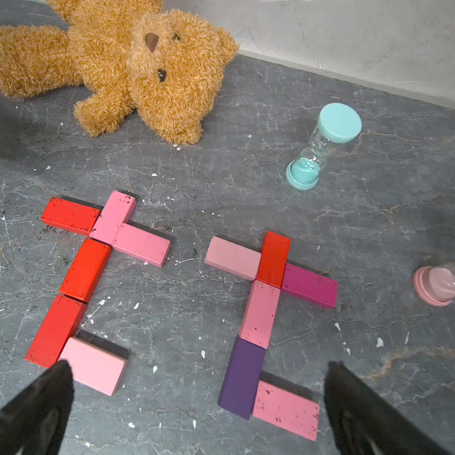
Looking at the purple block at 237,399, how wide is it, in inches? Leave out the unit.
1.3
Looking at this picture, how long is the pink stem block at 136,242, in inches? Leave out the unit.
2.4
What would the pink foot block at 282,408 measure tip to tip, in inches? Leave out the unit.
2.4
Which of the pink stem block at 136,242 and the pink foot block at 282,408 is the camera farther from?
pink stem block
